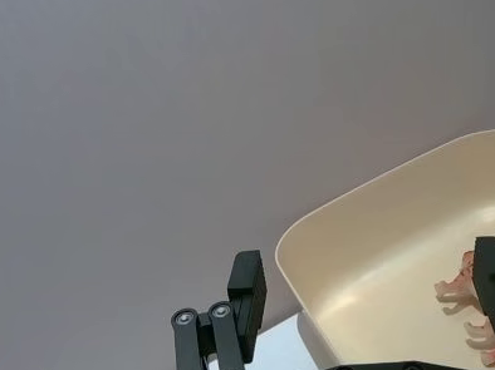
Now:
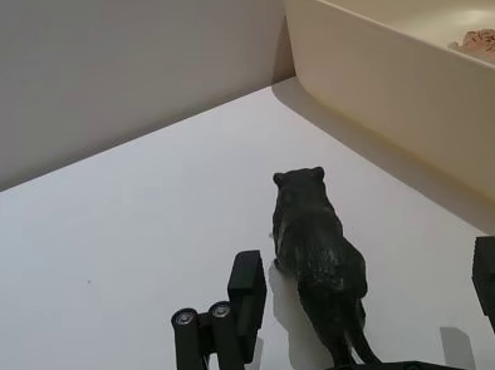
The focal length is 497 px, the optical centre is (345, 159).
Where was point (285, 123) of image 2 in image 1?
[294, 365]
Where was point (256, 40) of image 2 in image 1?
[274, 287]
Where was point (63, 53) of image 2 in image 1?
[115, 341]
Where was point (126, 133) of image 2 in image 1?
out of view
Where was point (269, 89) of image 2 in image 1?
[294, 321]
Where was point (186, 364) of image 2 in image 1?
on the gripper
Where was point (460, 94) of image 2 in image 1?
out of view
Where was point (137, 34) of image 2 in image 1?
[168, 313]
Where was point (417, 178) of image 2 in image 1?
out of view
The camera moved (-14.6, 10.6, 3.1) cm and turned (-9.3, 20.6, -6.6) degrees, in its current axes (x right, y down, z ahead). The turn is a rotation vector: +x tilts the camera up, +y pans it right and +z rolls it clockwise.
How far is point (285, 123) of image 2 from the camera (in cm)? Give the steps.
In image 1: (294, 365)
Lens distortion: small
Corrected for the turn = (294, 365) rotated by (9.3, -20.6, 6.6) degrees = (85, 275)
Parallax in x = 85 - 285 = -200 px
Pixels from centre = 85 - 345 = -260 px
Depth = (focal length * move right - pixels from centre * move ahead) / parallax = (497 * (-14.6) - (-260) * 3.1) / (-200) = (-7256.2 - (-806)) / (-200) = -6450.2 / (-200) = 32.3 cm
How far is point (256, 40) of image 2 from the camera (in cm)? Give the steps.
In image 1: (274, 287)
Lens distortion: small
Corrected for the turn = (274, 287) rotated by (9.3, -20.6, 6.6) degrees = (66, 193)
Parallax in x = 66 - 256 = -190 px
Pixels from centre = 66 - 345 = -279 px
Depth = (focal length * move right - pixels from centre * move ahead) / parallax = (497 * (-14.6) - (-279) * 3.1) / (-190) = (-7256.2 - (-864.9)) / (-190) = -6391.3 / (-190) = 33.6 cm
